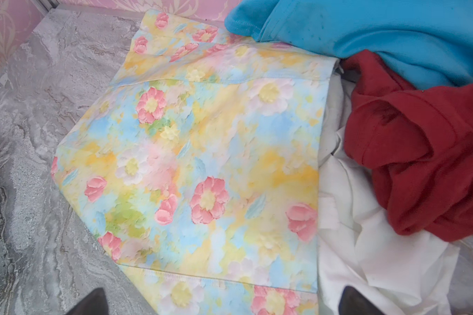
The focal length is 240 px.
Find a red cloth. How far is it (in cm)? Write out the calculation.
Pixel: (455, 149)
Endpoints: (448, 87), (448, 241)
Size in the image = 241 - 87 = 154 px
Physical size: about 13.3 cm
Distance = focal length * physical size / size in the image = 240 * 13.3 / 154 = 20.7 cm
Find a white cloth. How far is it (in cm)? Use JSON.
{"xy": [399, 269], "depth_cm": 20.4}
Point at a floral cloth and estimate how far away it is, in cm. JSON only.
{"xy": [185, 163], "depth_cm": 28.7}
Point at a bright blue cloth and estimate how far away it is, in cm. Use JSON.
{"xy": [451, 29], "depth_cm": 21.6}
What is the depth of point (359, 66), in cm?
24.0
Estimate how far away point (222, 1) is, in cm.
41.6
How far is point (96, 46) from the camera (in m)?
0.470
